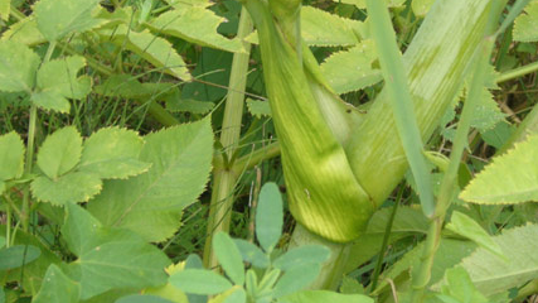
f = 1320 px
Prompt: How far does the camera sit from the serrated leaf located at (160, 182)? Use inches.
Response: 24.3 inches

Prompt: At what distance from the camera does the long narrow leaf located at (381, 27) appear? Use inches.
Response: 19.1 inches

